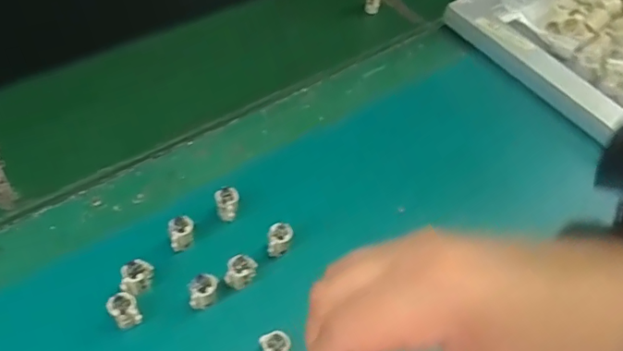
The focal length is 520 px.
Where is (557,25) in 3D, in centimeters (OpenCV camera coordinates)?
(24.5, -14.9, 51.9)

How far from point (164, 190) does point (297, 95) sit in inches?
5.83

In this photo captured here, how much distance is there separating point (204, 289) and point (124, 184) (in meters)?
0.119

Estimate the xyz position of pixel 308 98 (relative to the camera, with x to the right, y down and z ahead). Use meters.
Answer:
(-0.003, -0.068, 0.462)

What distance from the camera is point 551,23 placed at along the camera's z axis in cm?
52.8

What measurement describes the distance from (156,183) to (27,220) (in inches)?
3.53

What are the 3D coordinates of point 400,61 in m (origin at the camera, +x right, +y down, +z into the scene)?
(0.086, -0.110, 0.501)

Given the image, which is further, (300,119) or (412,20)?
(412,20)

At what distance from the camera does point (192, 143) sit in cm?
41.7

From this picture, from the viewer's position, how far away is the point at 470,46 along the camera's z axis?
1.675ft

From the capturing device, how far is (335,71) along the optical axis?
1.594 ft

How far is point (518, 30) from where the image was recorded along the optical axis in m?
0.497

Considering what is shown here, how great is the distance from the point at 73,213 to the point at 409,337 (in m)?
0.281

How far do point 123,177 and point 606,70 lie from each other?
1.400 ft

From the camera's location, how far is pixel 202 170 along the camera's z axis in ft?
1.309

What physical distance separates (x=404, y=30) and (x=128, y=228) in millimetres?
345

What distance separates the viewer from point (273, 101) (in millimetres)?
460

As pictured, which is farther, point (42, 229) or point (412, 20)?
point (412, 20)

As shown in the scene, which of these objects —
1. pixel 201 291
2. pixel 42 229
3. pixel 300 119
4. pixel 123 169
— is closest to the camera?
pixel 201 291

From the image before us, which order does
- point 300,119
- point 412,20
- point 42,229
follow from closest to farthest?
point 42,229, point 300,119, point 412,20

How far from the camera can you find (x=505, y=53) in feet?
1.593

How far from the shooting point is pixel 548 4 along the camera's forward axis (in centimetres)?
57.1

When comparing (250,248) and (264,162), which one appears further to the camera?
(264,162)
